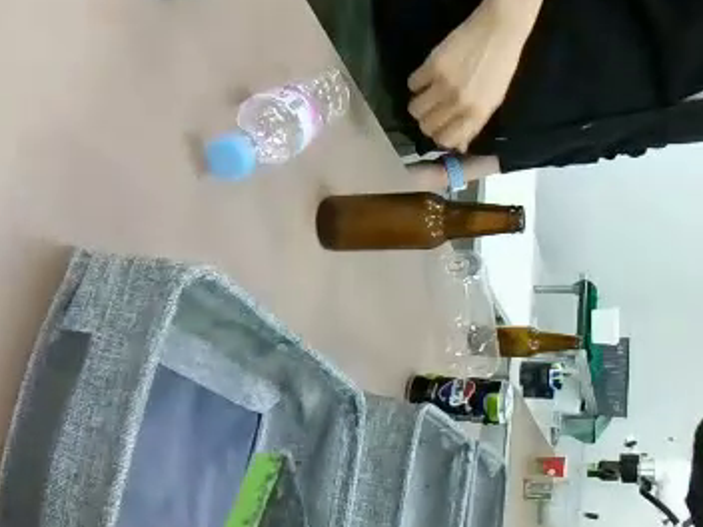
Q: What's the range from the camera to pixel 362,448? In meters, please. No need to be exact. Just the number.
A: 0.56
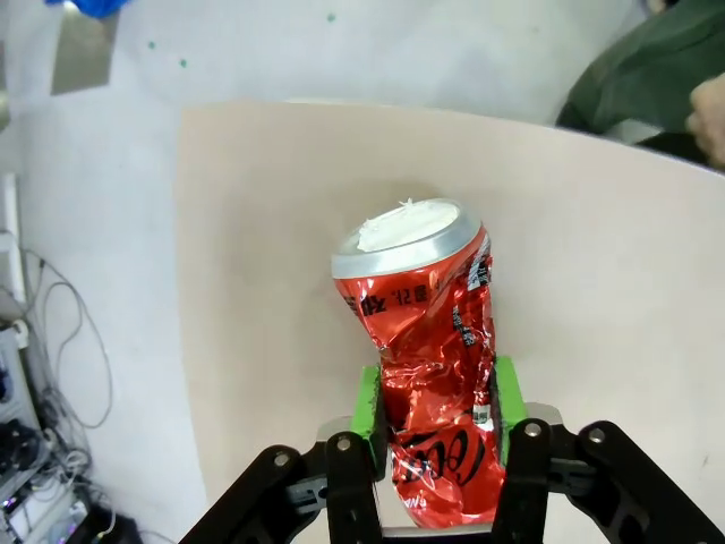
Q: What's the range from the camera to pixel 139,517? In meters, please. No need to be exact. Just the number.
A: 1.37
